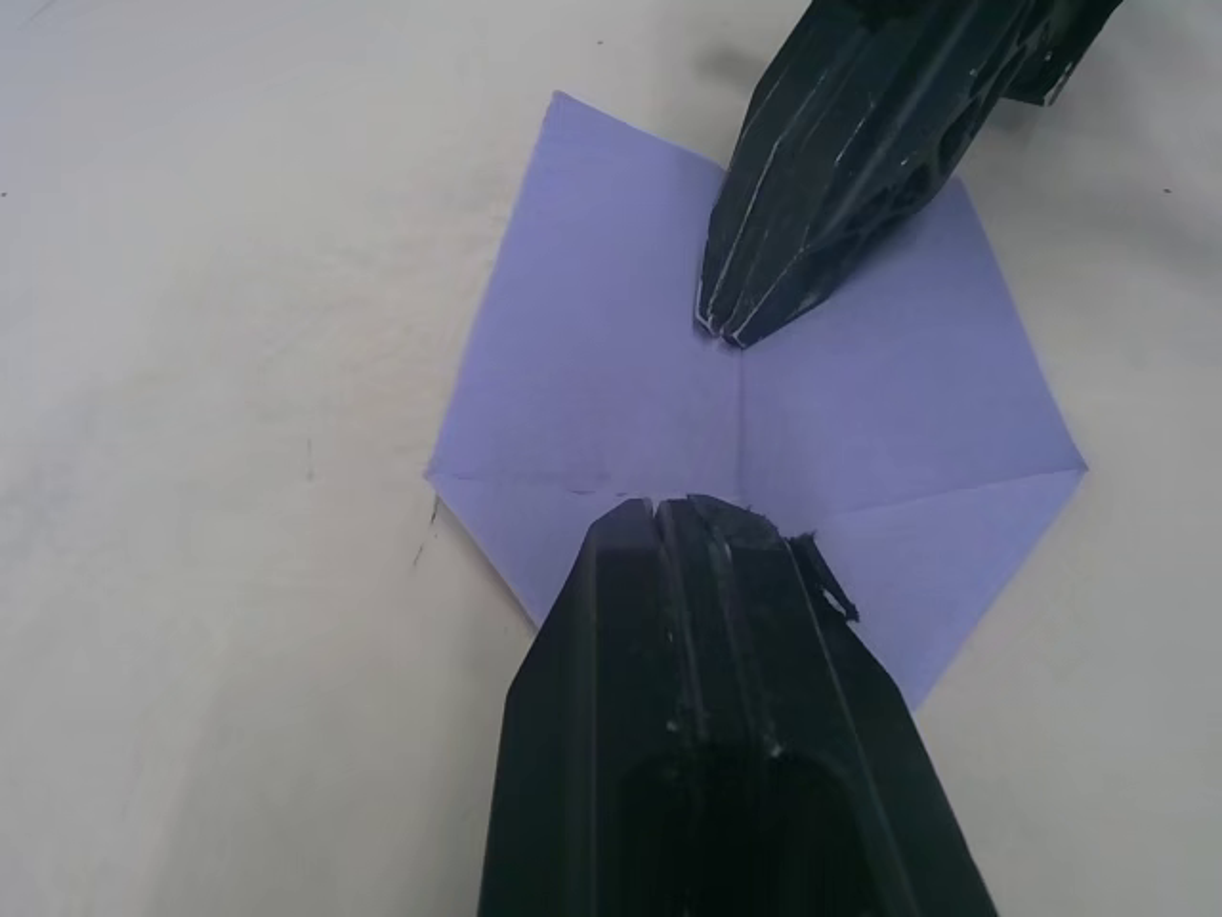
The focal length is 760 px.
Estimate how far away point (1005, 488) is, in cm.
9.8
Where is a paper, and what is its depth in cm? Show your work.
Location: (892, 428)
Opposite edges: (470, 341), (1080, 475)
Span in pixels = √((1080 - 470)² + (475 - 341)²) = 625 px
True span ≈ 8.8 cm
Depth = focal length × true span / span in pixels = 760 × 8.8 / 625 = 10.7 cm
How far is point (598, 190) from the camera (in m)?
0.13
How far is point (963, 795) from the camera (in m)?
0.08
